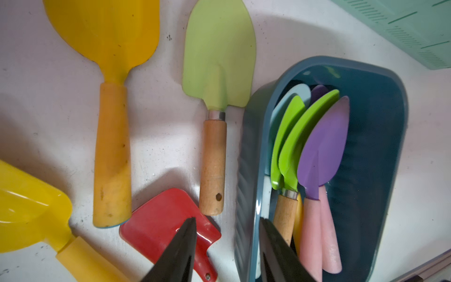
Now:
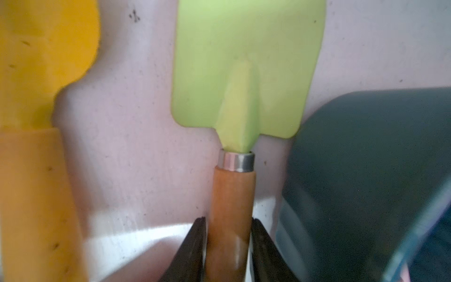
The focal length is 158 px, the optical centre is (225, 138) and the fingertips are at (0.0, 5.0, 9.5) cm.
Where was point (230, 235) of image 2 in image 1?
[214, 151]
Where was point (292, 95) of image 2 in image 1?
[244, 81]
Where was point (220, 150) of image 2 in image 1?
[207, 111]
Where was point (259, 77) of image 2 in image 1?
[225, 73]
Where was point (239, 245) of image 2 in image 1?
[219, 154]
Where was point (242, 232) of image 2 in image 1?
[221, 148]
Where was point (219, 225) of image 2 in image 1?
[209, 145]
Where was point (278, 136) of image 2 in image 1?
[238, 106]
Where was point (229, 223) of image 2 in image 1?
[213, 145]
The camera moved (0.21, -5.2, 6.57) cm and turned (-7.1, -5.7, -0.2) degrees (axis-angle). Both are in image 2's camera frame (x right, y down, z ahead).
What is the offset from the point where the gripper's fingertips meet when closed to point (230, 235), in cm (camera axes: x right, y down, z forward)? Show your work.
Same point in image 1: (214, 151)
Lens distortion: small
With the camera's turn undone = (214, 151) rotated by (7.1, 5.7, 0.2) degrees = (230, 131)
Disparity in y = 131 − 235 = -104 px
Pixels from centre = 131 − 138 = -7 px
Depth = (focal length × move down − pixels from centre × move ahead) / disparity = (158 × (-5.2) − (-7) × 6.57) / (-104) = (-821.6 − (-45.99)) / (-104) = -775.61 / (-104) = 7.5 cm
Right of the camera ≈ 0.2 cm
Down from the camera ≈ 4.3 cm
From the fingertips = (right, down, depth) − fingertips = (0.2, 4.3, 7.5) − (0.0, 5.0, 9.5) = (0.2, -0.7, -2.0) cm
Between the fingers? maybe
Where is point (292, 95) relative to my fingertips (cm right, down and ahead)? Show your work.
Same point in image 1: (244, 81)
Lens distortion: small, but non-square pixels can throw off triangulation
Depth ≈ 8.3 cm
Right of the camera ≈ 3.5 cm
Down from the camera ≈ -2.1 cm
From the fingertips = (right, down, depth) − fingertips = (3.5, -2.1, 8.3) − (0.0, 5.0, 9.5) = (3.5, -7.1, -1.2) cm
Between the fingers? no
